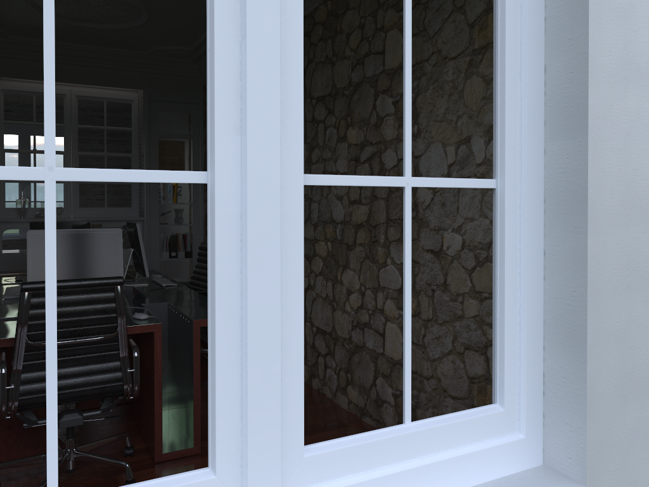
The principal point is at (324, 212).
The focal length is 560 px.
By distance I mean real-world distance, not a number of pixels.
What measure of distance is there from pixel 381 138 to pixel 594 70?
65.6 inches

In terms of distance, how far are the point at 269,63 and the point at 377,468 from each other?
2.91ft

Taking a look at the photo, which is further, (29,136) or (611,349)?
(29,136)

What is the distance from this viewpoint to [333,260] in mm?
3862

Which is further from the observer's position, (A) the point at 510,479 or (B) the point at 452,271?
(B) the point at 452,271

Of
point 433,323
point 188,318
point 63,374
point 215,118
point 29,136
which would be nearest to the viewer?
point 215,118

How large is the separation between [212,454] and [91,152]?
6.04 meters

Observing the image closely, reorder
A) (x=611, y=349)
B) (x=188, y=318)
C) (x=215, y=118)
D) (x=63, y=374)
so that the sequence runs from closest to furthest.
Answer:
(x=215, y=118), (x=611, y=349), (x=63, y=374), (x=188, y=318)

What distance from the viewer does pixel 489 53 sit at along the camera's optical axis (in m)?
2.53

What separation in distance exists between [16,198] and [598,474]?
20.2 feet

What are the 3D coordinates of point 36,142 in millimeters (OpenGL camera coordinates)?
(-3192, 765, -6218)

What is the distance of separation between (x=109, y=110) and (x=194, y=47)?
1.49 metres

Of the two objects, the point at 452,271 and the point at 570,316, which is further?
the point at 452,271

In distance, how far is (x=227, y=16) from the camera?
3.46ft

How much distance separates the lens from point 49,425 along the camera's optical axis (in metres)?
0.94

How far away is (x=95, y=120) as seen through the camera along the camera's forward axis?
6.50 meters

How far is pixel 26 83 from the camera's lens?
6.18 meters

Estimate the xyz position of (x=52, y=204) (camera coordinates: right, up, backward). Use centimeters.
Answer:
(-46, 1, -94)

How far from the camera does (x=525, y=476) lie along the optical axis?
54.3 inches

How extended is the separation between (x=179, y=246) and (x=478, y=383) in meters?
4.77

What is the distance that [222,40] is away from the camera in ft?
3.45

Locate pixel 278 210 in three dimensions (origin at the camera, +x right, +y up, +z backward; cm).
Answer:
(-9, 0, -109)

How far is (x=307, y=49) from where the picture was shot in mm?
4201
